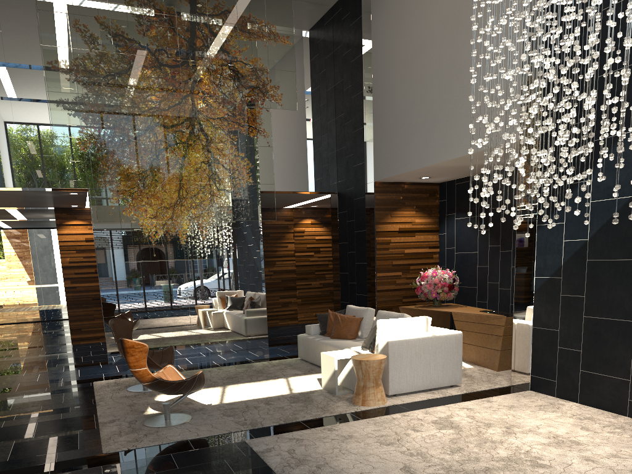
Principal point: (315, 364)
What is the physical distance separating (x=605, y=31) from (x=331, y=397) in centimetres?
441

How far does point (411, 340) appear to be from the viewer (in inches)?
238

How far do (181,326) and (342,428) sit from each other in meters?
5.08

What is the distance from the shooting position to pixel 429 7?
23.0 feet

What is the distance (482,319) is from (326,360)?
99.0 inches

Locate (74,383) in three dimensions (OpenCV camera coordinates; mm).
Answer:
(-3409, 264, 7508)

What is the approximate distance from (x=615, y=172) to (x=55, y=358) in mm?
8978

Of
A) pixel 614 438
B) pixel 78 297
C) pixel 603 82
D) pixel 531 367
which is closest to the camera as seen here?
pixel 614 438

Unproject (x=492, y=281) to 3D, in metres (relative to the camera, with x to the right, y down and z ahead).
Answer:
(2.77, -1.31, 8.33)

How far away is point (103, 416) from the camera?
5.75 m

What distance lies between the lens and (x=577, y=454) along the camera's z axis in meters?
4.20

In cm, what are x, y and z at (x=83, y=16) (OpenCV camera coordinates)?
(-312, -466, 713)

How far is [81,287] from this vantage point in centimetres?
1116

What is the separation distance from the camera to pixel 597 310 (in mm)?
5233

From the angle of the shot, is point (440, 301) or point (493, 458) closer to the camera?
point (493, 458)

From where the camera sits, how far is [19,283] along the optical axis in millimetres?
16072

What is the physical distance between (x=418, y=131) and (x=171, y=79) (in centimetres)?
364

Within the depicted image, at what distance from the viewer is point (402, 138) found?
7.89 meters

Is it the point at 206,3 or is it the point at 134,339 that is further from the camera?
the point at 134,339

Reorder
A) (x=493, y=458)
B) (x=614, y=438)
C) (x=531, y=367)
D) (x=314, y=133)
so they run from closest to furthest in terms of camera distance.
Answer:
(x=493, y=458)
(x=614, y=438)
(x=531, y=367)
(x=314, y=133)

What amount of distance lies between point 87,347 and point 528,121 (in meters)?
9.23

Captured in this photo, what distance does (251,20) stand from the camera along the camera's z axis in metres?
8.00

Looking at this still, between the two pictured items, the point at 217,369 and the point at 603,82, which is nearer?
the point at 603,82
